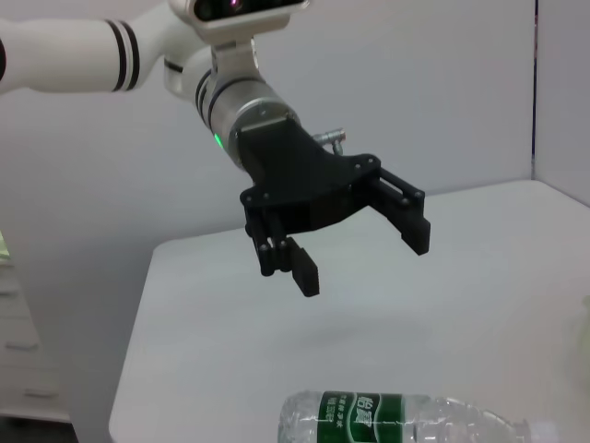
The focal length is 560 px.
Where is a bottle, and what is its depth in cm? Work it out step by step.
Location: (407, 419)
Edges: (279, 416), (501, 416)
Size in the image = 501 - 279 = 222 px
True size ≈ 14.3 cm
Depth = focal length × true size / size in the image = 560 × 14.3 / 222 = 36.1 cm
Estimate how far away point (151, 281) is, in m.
0.719
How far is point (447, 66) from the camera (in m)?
0.812
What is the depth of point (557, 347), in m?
0.494
